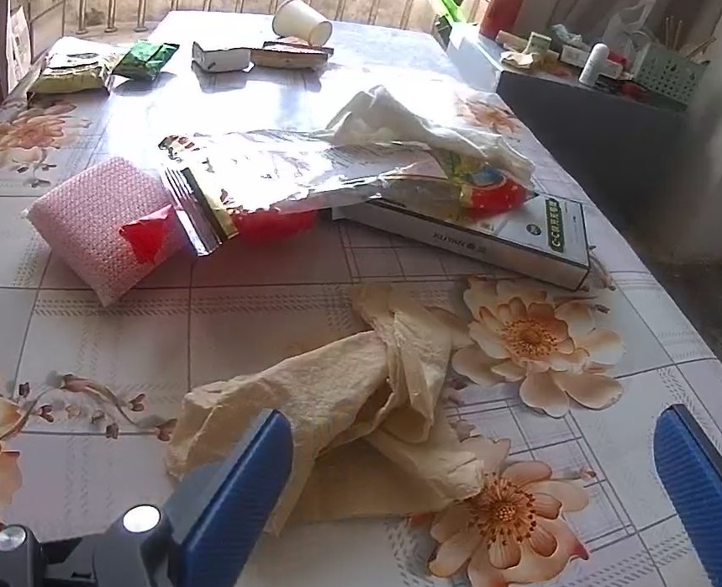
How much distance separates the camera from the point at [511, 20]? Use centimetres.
About 110.7 centimetres.
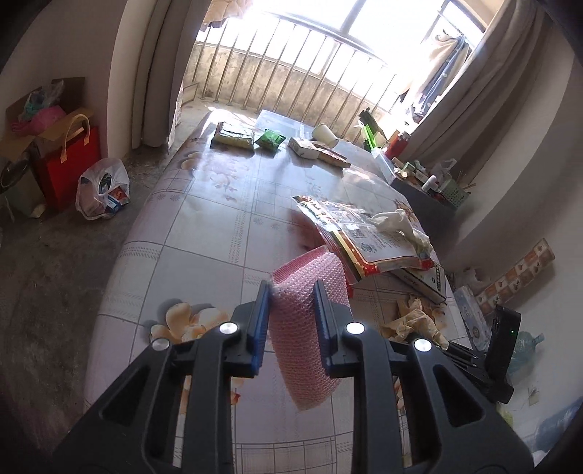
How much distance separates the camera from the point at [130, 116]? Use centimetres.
About 81.7 centimetres.
